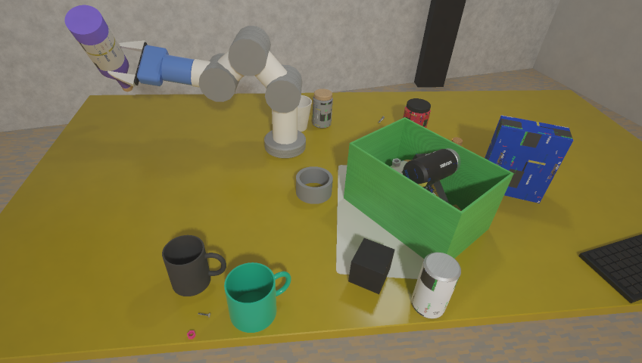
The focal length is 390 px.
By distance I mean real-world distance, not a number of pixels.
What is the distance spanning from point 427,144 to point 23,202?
998 mm

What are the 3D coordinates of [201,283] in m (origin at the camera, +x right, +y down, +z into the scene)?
(-0.232, 0.197, 0.747)

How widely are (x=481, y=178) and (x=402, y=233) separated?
0.733 ft

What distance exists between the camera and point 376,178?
0.867 m

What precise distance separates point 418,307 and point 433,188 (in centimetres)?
27.9

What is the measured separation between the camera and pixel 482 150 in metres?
1.206

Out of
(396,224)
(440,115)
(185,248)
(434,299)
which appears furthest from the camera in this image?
(440,115)

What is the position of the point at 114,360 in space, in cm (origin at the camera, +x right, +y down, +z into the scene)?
(-81.5, 70.7, 152.4)

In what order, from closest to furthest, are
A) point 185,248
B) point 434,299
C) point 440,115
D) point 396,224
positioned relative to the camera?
point 434,299 → point 185,248 → point 396,224 → point 440,115

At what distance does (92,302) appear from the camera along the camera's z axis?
732 millimetres

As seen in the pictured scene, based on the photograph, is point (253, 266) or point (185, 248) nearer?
point (253, 266)

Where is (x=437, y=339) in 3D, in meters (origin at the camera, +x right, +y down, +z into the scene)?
(0.497, 0.679, 1.652)

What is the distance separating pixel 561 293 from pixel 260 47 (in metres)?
0.857

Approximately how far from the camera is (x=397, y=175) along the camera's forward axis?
0.811 meters

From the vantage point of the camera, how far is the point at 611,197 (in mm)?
1050

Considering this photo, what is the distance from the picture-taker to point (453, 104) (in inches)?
56.60

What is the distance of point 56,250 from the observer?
2.706 feet

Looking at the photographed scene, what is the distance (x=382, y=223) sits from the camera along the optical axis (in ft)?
2.999

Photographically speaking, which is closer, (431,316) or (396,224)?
(431,316)

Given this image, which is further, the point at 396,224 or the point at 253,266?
the point at 396,224

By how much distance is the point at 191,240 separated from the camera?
0.757 meters

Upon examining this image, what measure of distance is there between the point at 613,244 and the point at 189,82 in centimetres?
110.4

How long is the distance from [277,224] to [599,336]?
164.7 centimetres
